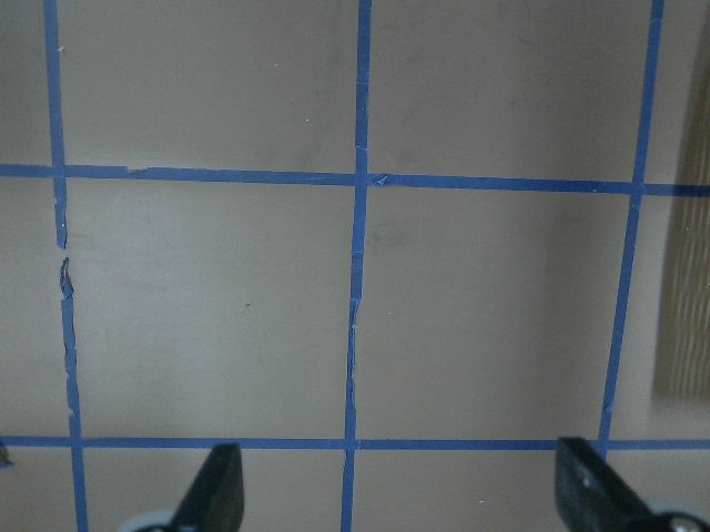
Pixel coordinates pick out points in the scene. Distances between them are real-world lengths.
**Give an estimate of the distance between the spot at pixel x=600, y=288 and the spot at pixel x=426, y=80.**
Looks like 237 mm.

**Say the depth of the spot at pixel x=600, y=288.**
Its depth is about 457 mm.

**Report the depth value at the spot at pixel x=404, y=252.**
It's about 442 mm away.

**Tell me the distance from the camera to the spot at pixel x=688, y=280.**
460 mm from the camera.

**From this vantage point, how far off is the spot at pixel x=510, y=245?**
The depth is 446 mm.

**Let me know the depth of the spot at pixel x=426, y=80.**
About 416 mm from the camera.

